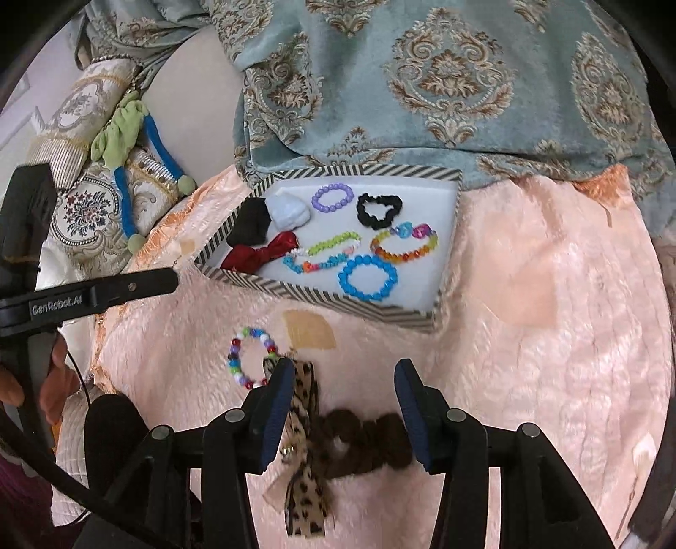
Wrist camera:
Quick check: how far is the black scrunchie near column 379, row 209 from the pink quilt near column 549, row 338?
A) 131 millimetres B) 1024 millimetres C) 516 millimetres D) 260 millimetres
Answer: D
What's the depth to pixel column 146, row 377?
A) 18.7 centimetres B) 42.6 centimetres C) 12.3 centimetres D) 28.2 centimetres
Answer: D
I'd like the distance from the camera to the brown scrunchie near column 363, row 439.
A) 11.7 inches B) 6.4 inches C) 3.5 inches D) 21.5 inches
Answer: B
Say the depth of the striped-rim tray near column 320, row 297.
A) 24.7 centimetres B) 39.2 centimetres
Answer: A
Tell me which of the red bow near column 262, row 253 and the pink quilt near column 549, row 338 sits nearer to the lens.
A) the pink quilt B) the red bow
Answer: A
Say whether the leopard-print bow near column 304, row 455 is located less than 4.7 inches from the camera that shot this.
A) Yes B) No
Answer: B
